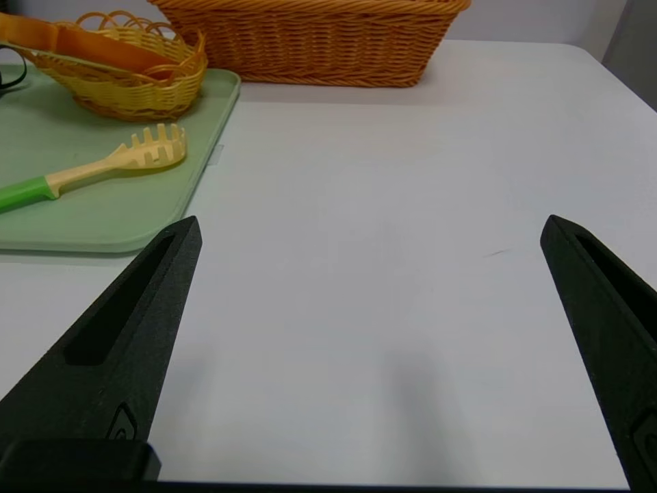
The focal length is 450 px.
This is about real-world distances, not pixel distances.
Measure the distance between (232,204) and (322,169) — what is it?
7.4 centimetres

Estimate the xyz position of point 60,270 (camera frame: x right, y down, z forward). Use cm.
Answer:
(-15.2, 1.3, 25.1)

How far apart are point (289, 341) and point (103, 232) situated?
143 mm

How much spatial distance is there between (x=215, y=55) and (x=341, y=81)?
12.6 cm

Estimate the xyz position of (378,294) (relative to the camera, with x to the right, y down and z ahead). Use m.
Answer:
(0.027, 0.026, 0.240)

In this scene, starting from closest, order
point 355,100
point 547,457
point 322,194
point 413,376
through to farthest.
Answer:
point 547,457
point 413,376
point 322,194
point 355,100

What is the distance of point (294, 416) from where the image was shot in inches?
7.45

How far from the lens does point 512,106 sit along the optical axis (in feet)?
1.357

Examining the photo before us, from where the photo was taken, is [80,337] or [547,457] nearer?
[80,337]

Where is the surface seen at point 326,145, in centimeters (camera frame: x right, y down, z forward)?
(-0.1, -8.0, 35.5)

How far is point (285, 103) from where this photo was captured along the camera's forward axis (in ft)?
1.351

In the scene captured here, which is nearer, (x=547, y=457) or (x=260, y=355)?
(x=547, y=457)

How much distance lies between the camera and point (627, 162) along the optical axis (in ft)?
1.127

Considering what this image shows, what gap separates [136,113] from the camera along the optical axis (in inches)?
14.87

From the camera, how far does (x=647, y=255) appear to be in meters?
0.264

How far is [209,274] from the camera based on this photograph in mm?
250

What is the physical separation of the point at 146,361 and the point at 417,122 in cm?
34.8

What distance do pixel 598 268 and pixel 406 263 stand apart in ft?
0.539

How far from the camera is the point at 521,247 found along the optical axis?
0.881 ft

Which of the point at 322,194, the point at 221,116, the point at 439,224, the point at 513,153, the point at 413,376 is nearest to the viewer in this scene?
the point at 413,376

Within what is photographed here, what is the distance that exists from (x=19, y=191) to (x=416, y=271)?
0.836 ft

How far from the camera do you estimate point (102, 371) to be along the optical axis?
70mm

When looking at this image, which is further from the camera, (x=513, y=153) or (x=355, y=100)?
(x=355, y=100)
